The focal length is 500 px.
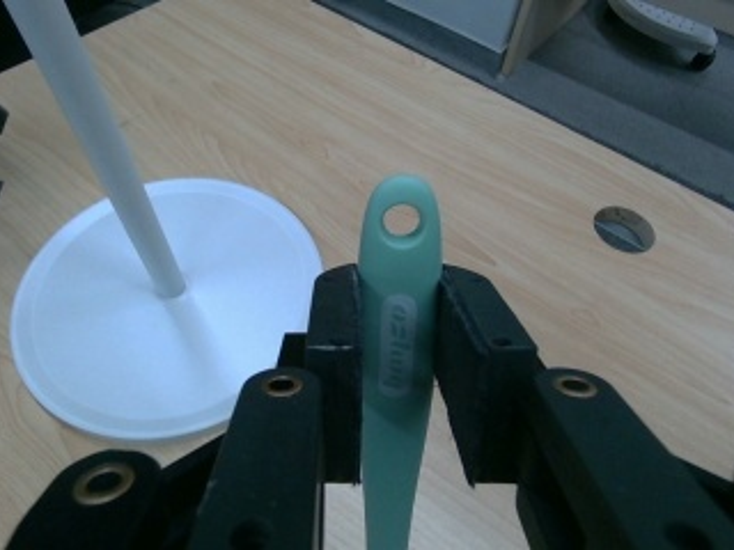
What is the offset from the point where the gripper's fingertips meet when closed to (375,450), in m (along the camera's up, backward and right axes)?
(-0.039, -0.016, -0.004)

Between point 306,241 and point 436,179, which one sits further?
point 436,179

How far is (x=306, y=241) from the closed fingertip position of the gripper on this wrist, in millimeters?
262

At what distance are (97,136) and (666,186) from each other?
44.5cm

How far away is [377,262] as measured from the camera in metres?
0.097

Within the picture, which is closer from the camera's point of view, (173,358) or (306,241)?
(173,358)

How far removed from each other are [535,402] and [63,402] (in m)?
0.306

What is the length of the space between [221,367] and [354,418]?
0.252 meters

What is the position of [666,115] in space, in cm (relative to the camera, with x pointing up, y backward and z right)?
(46.5, -146.5, 87.2)

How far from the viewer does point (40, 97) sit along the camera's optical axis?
1.500ft

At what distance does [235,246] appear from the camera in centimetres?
36.3

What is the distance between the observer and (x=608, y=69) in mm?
1581

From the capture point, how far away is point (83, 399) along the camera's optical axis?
292mm

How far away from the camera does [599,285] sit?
37.9 centimetres

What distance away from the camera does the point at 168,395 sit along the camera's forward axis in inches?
11.76

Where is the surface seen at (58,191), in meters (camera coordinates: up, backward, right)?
(0.068, -0.394, -0.249)

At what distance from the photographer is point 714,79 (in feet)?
5.220

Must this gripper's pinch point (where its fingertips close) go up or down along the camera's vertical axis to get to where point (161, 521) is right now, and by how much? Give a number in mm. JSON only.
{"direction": "down", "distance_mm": 22}

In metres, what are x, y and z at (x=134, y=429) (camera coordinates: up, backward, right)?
(-0.090, -0.285, -0.135)

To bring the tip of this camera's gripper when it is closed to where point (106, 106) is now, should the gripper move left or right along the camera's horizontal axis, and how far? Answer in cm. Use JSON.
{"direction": "left", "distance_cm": 12.3}

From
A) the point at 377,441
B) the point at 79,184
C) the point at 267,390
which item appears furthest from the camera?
the point at 79,184

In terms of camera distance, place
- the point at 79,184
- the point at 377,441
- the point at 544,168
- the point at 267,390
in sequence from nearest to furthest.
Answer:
the point at 267,390, the point at 377,441, the point at 79,184, the point at 544,168

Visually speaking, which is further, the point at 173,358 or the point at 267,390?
the point at 173,358

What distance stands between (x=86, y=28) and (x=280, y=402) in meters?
1.855

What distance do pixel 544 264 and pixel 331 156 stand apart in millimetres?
200

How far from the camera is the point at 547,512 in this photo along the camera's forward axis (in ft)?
0.224

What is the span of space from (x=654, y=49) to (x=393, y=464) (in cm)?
197.5
